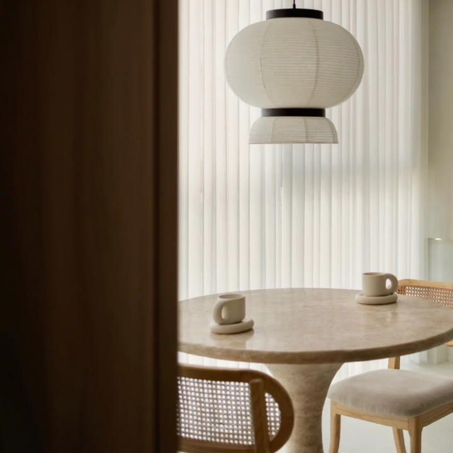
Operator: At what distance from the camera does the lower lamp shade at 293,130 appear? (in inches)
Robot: approximately 140.9 in
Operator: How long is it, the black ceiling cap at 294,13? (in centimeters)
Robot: approximately 21.6 cm
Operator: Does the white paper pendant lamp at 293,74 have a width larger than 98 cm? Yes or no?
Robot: no
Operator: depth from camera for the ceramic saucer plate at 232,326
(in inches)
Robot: approximately 132.6 in
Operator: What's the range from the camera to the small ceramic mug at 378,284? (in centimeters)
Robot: approximately 384.1 cm
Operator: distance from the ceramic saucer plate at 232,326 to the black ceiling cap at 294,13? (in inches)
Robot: approximately 47.1 in
